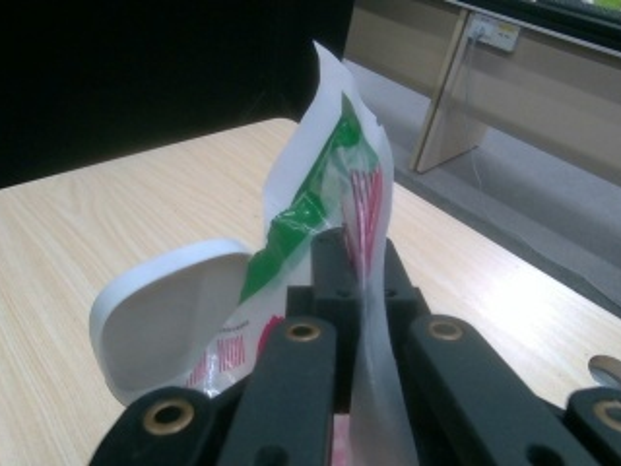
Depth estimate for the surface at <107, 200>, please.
about 45.9 centimeters
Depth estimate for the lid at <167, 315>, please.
about 16.8 centimeters
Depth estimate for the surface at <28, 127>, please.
about 76.6 centimeters
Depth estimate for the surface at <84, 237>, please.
about 41.2 centimeters
